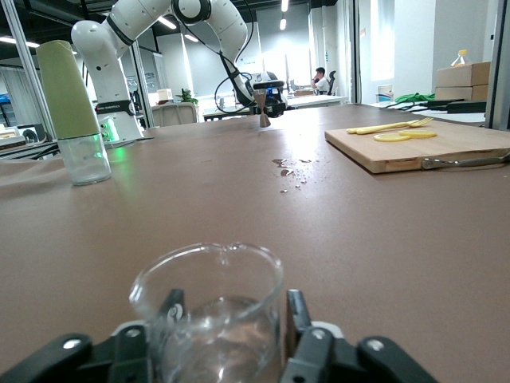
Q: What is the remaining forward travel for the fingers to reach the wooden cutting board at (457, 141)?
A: 0.288 metres.
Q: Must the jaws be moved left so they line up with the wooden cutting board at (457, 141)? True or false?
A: False.
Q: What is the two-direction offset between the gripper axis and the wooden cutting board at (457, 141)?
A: Right: 0.303 metres and up: 0.101 metres.
